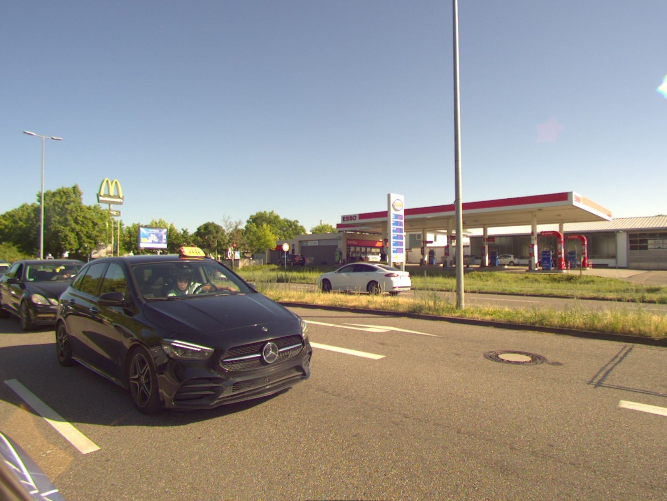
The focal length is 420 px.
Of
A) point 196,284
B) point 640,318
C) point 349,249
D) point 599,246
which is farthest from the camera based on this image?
point 349,249

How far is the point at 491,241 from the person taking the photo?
46.6m

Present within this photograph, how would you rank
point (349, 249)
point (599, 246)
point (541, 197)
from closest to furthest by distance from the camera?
point (541, 197)
point (599, 246)
point (349, 249)

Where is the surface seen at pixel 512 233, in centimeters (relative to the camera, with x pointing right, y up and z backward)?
(2487, 233, -5692)

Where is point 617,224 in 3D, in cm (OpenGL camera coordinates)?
(3533, 309, -5073)

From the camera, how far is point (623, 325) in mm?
7153

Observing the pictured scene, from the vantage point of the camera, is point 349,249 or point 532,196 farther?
point 349,249

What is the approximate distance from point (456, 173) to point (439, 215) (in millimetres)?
28818

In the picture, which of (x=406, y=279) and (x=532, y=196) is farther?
(x=532, y=196)

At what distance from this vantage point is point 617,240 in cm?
4760

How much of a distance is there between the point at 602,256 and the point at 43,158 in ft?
187

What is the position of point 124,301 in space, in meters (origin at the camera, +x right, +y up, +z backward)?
(-2.21, -0.52, -4.45)

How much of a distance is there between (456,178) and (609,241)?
48.7m

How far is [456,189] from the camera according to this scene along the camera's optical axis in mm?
9738

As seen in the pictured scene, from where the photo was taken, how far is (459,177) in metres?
9.74

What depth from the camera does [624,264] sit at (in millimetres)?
47175

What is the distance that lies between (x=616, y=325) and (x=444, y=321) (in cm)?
323

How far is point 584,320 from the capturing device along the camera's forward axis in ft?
25.1

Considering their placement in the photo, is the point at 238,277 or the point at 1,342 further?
the point at 1,342

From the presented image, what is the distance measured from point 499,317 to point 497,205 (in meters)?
27.7

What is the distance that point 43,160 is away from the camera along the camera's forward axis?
30751 millimetres

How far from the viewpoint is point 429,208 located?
38410 millimetres

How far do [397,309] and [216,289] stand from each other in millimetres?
5544
